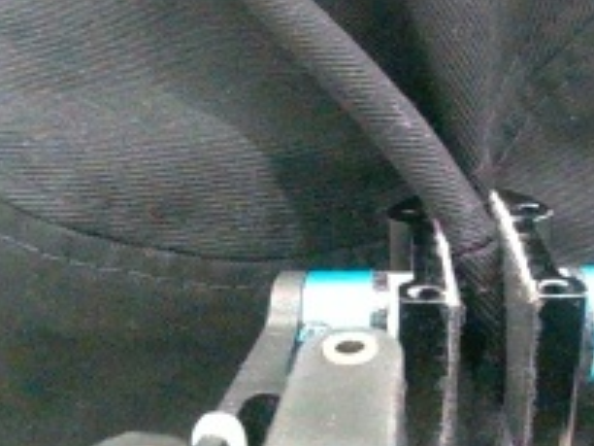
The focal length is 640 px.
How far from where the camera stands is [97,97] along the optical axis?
0.131m

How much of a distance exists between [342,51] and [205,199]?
0.039 meters

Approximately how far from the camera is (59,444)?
0.139 m

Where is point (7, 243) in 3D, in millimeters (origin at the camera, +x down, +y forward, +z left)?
(4, 119, 50)

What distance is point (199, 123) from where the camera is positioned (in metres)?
0.126

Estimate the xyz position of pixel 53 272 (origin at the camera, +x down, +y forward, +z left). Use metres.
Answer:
(0.009, 0.118, 0.041)

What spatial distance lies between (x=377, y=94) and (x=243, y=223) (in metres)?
0.039

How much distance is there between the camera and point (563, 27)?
0.412 feet

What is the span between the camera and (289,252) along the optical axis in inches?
5.00

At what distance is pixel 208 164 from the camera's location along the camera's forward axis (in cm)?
12.3

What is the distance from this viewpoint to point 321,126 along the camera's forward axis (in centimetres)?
12.6

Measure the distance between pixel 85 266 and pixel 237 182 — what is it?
3.0 cm

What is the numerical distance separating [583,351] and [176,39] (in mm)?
97

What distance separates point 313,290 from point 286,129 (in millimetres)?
47

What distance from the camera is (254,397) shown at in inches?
2.85

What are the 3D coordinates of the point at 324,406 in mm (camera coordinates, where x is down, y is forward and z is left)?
(18, 63, -3)

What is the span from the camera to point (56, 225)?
119 millimetres
